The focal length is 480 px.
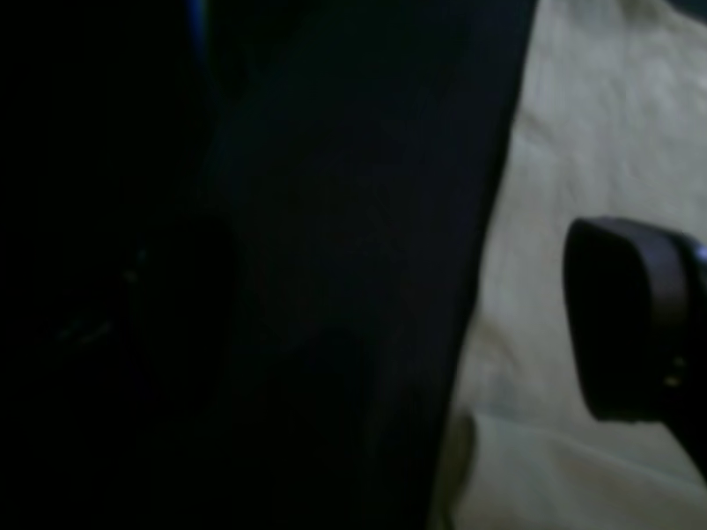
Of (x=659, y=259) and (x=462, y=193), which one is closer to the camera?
(x=659, y=259)

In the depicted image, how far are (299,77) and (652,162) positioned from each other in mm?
179

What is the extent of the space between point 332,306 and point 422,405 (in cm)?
5.4

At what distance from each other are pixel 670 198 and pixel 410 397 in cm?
16.5

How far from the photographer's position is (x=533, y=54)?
23.7cm

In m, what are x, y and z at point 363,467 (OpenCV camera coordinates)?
(0.004, 0.078, 0.184)

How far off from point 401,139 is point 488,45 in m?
0.072

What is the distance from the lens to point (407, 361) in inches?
7.66

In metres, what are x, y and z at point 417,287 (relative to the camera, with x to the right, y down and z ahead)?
(0.028, 0.010, 0.202)

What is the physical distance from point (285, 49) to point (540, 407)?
0.195 meters

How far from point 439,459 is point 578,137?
0.166m

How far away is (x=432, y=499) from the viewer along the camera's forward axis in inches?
7.19

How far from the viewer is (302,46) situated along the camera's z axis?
226 mm

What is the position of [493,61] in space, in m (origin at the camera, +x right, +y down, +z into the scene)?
(0.070, -0.102, 0.233)

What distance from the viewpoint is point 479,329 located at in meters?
0.200

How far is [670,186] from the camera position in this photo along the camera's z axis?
0.740 feet

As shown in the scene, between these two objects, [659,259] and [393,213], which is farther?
[393,213]

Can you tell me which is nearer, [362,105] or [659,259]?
[659,259]

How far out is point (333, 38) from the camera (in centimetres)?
22.9

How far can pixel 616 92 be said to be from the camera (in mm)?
236

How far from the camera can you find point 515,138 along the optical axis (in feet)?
0.735
